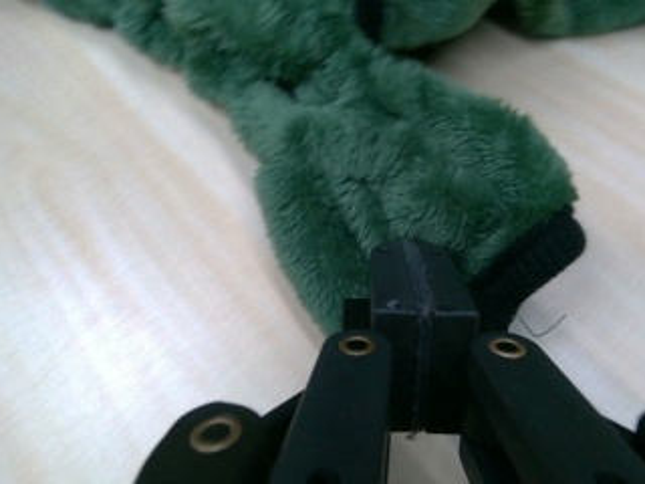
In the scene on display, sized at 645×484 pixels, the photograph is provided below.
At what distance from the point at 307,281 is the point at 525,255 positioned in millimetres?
44

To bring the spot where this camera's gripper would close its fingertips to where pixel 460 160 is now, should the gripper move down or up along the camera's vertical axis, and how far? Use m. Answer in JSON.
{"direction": "up", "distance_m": 0.023}

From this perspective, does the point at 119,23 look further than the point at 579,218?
Yes

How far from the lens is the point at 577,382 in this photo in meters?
0.100

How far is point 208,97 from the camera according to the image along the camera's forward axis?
14.8cm

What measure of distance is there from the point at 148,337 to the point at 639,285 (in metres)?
0.130

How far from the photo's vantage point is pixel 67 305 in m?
0.126

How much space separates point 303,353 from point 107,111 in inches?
4.20

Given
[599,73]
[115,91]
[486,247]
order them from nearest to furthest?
1. [486,247]
2. [599,73]
3. [115,91]

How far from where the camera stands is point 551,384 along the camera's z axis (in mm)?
57

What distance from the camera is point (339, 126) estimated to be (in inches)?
3.84

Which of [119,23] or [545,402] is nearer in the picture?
[545,402]

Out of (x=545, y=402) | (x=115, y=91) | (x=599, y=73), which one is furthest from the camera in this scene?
(x=115, y=91)

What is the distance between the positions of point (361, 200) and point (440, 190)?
0.017 meters

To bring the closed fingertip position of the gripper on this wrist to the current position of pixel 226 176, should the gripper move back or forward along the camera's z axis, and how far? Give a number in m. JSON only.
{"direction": "forward", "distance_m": 0.026}

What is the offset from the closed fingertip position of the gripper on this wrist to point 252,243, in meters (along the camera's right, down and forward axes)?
(-0.038, -0.006, 0.016)

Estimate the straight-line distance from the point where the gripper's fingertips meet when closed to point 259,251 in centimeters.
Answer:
3.9

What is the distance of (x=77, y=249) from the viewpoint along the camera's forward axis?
13.3cm

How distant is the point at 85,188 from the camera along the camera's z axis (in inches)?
5.57

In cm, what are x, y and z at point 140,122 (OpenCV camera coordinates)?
(-6.0, -4.0, 15.0)

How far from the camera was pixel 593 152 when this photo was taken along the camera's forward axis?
124 mm

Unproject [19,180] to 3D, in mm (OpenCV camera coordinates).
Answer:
(-95, -19, 146)

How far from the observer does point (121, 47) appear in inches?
6.51

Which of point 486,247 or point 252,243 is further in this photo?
point 252,243

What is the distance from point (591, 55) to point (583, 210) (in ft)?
0.198

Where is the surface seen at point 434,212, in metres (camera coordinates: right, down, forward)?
(0.023, -0.006, 0.088)

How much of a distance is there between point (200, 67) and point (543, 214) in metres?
0.114
